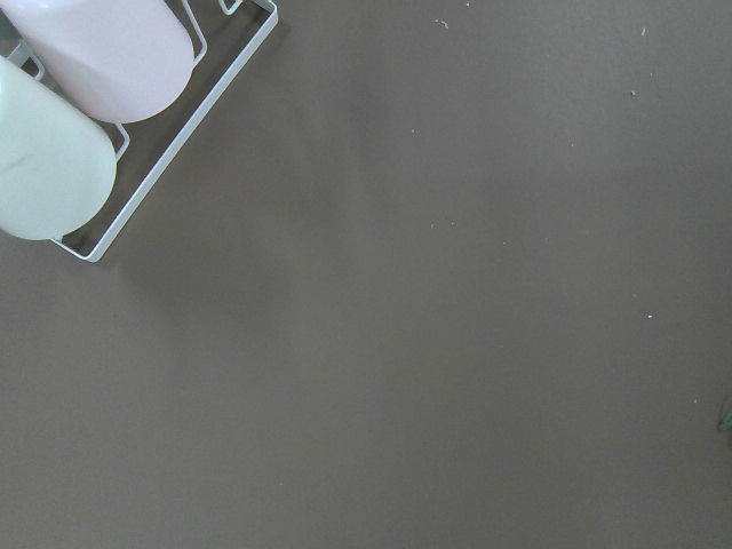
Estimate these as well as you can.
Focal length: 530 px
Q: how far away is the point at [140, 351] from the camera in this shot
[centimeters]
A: 35.8 centimeters
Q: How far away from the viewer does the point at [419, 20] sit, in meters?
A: 0.410 meters
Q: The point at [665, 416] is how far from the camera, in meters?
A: 0.387 meters
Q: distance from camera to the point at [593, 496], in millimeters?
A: 374 millimeters
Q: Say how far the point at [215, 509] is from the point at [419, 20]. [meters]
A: 0.383 meters
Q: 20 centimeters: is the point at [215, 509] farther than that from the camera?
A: yep
